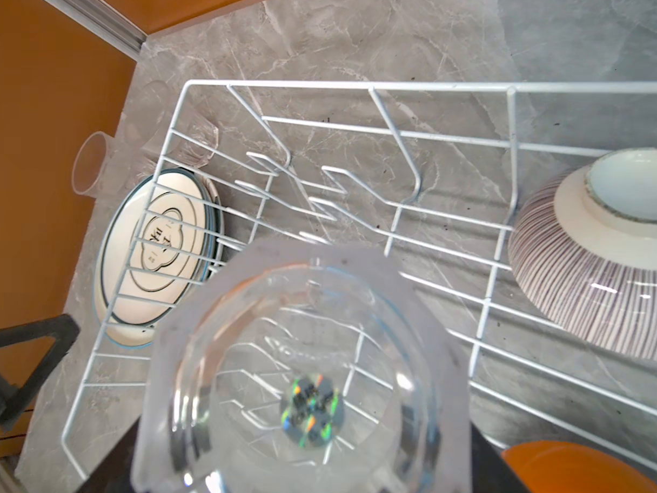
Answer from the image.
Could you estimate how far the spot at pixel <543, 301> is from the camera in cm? 21.6
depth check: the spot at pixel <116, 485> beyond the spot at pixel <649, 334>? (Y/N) N
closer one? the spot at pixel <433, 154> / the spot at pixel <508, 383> spot at pixel <508, 383>
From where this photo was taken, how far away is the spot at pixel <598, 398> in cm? 24.7
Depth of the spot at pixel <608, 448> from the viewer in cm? 24.1
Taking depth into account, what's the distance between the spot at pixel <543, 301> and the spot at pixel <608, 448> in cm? 9.8
